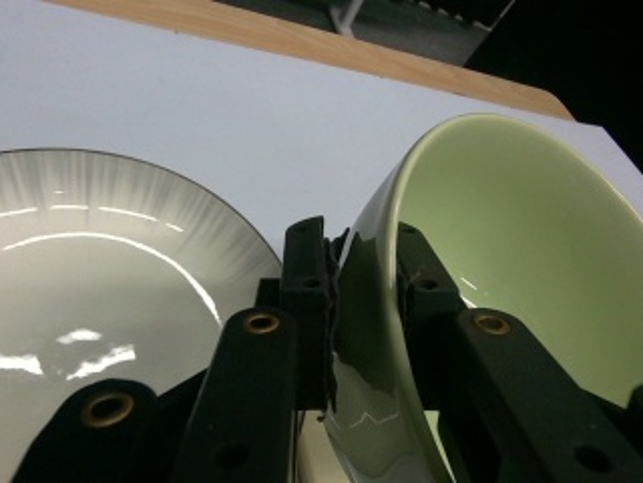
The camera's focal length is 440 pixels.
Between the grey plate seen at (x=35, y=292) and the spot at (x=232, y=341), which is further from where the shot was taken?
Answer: the grey plate seen at (x=35, y=292)
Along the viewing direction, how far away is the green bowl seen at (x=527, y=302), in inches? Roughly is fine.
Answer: approx. 8 inches
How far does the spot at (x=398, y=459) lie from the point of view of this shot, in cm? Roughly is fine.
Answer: approx. 8 centimetres
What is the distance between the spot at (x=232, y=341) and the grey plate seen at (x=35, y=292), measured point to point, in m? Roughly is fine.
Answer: approx. 0.16 metres
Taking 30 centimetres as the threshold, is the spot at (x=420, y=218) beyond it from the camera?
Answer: no
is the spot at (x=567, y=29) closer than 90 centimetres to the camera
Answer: no
